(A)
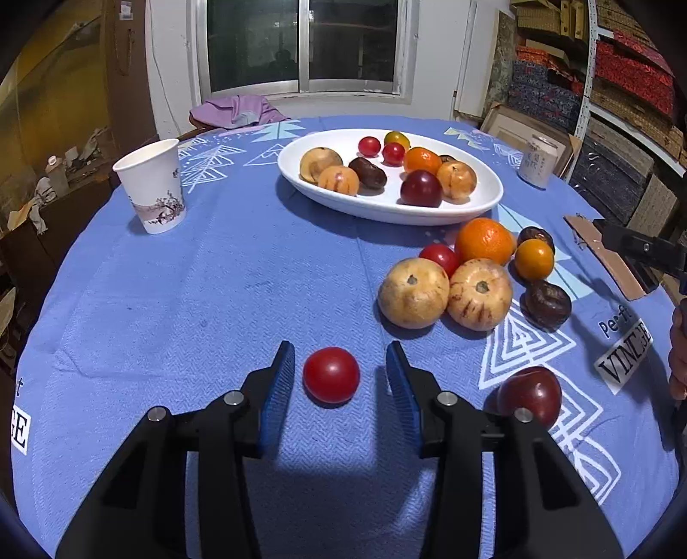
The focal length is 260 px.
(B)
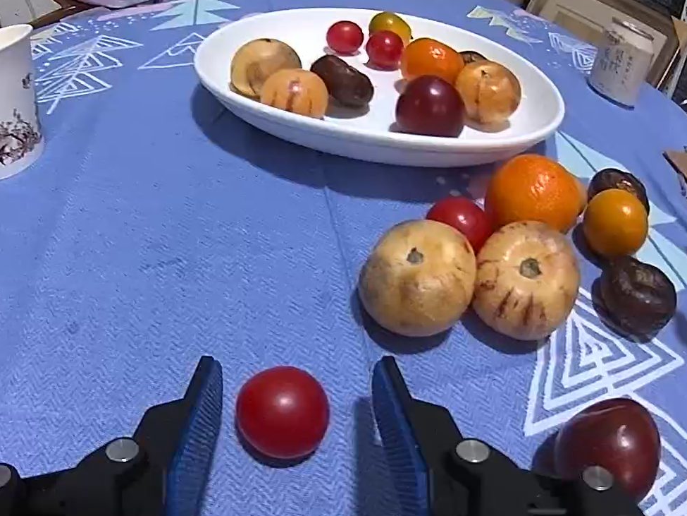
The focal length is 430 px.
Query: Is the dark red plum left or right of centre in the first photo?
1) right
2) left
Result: 1) right
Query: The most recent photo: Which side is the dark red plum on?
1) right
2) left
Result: 1) right
